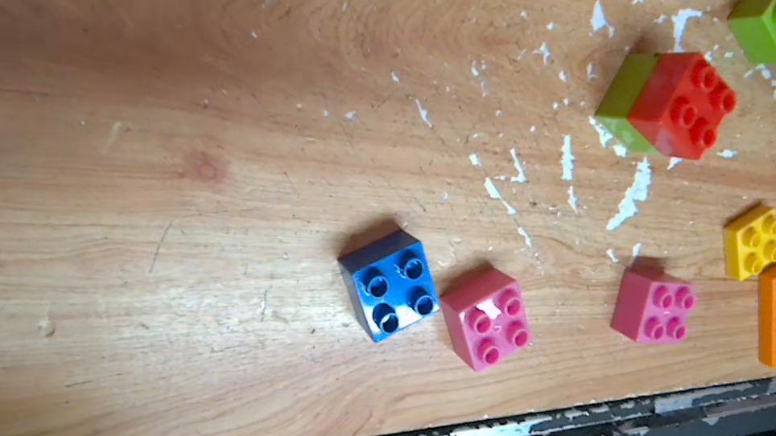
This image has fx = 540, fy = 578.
[request] is the blue brick at <388, 276> thinner than 6cm across
a. No b. Yes
[reply] b
[request] I need the width of the pink brick at <485, 306>.
a. 7.7cm b. 3.5cm
[reply] b
[request] How far off is the pink brick at <485, 306> from whoever took this picture?
a. 24.1cm b. 66.5cm c. 14.5cm d. 40.0cm
[reply] a
[request] Camera-to-blue brick at <388, 276> range?
a. 50.0cm b. 21.8cm c. 33.0cm
[reply] b
